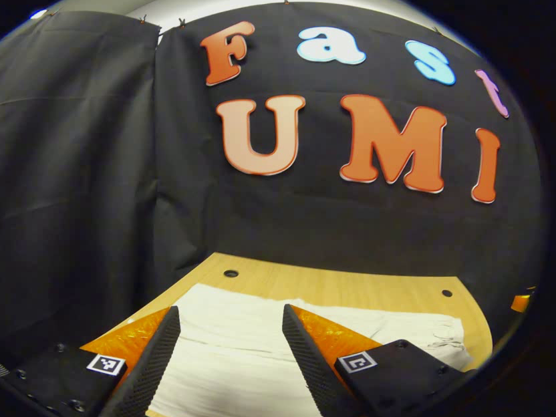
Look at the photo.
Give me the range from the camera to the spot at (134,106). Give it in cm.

59.3 centimeters

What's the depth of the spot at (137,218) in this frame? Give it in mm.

688 millimeters

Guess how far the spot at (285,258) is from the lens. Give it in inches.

32.1 inches

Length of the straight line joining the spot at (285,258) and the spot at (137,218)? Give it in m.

0.611 meters

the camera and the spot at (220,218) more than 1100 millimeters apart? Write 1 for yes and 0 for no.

0

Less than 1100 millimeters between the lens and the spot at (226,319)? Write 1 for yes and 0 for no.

1

